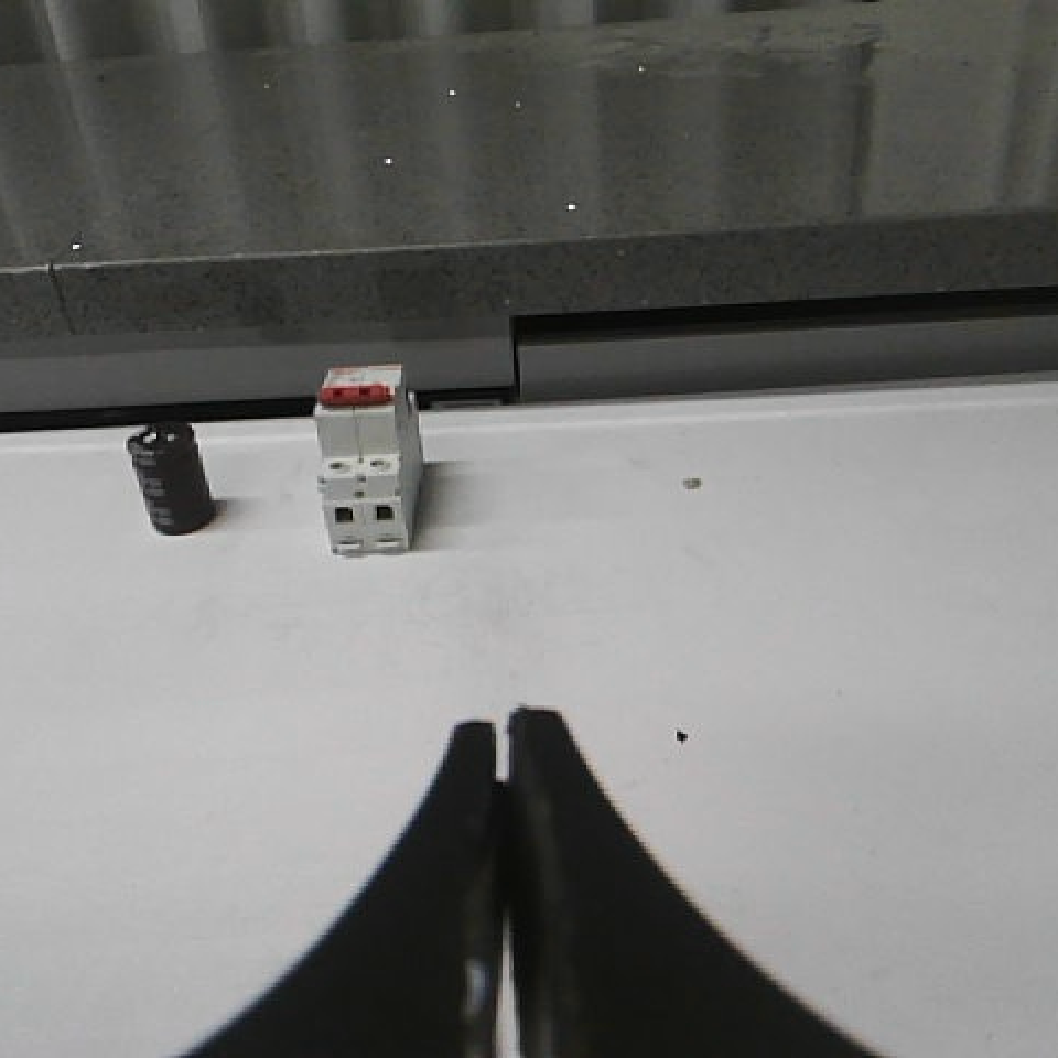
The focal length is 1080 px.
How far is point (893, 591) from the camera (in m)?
0.430
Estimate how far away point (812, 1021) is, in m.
0.064
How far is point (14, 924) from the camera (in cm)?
33.1
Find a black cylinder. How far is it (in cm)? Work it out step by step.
Location: (164, 452)
Edge pixels: (155, 423), (186, 531)
Apparent size = √((186 - 155)² + (531 - 423)²) = 112 px
Real size ≈ 5.1 cm
Depth = focal length × real size / apparent size = 1080 × 5.1 / 112 = 49.2 cm
